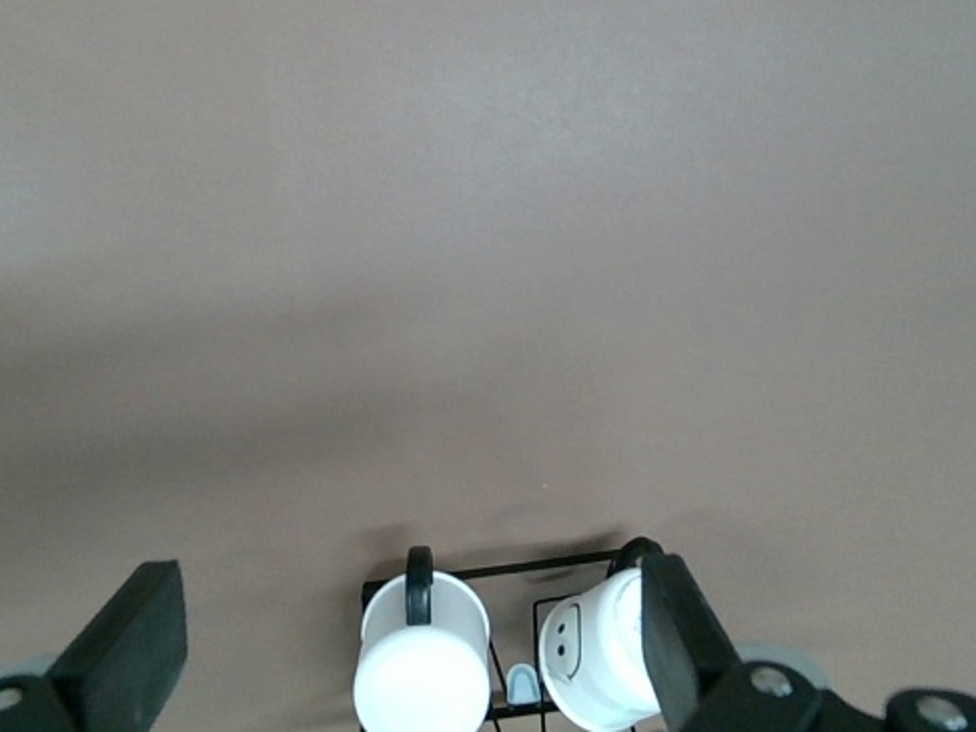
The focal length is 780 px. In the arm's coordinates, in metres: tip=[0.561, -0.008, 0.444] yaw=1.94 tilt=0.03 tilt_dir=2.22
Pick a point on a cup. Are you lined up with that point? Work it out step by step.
Cup: at (423, 690)
Going straight down, the gripper lands at: (430, 303)
Error right in the image ≈ -0.006 m
Error up in the image ≈ -0.232 m
Image right, in the arm's axes = (cos(yaw), sin(yaw)) = (cos(1.94), sin(1.94)) = (-0.361, 0.933)
Image up, in the arm's axes = (-sin(yaw), cos(yaw)) = (-0.933, -0.361)
Move = error right × image right + error up × image up = -0.006 × (-0.361, 0.933) + (-0.232) × (-0.933, -0.361) = (0.219, 0.078) m
Goal = tip + move = (0.561, -0.008) + (0.219, 0.078) = (0.780, 0.070) m
Length of the move = √(0.219² + 0.078²) = 0.232 m
Lined up (within 0.02 m)? 0.232 ≥ 0.02, so no
